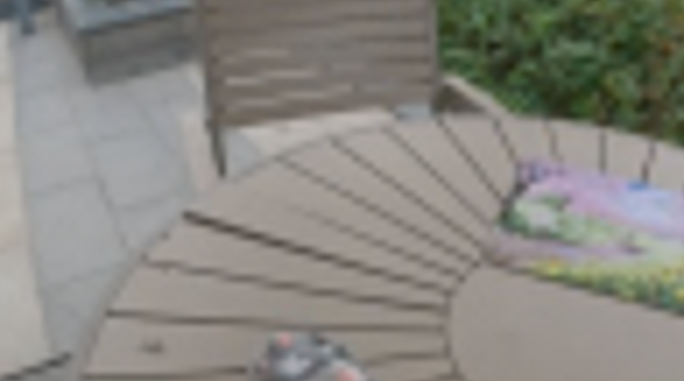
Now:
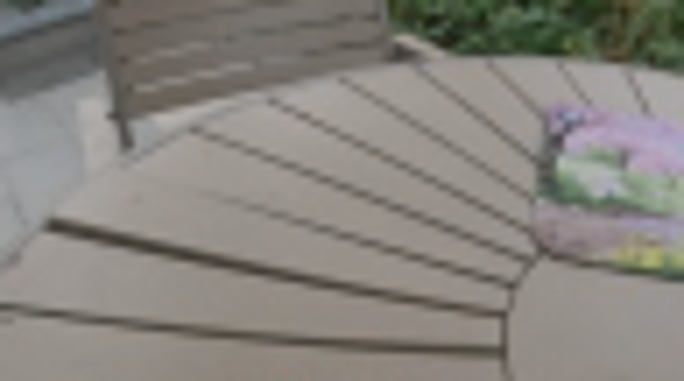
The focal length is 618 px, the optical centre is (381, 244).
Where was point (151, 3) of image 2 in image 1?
[244, 37]
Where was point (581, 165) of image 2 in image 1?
[532, 206]
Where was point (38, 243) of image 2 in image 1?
[178, 227]
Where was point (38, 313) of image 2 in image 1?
[182, 270]
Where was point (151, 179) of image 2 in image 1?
[251, 193]
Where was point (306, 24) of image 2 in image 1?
[370, 62]
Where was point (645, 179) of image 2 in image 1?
[573, 219]
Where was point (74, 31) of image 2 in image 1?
[159, 26]
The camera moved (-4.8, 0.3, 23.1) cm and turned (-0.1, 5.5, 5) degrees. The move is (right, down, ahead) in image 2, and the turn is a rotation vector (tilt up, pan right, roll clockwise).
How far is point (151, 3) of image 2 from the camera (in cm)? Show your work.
Match in image 1: (244, 37)
Lens distortion: too large to triangulate
Depth by eye ≈ 87.1 cm
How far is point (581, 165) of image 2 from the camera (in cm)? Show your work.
Match in image 1: (532, 206)
Lens distortion: too large to triangulate
Depth by eye ≈ 41.1 cm
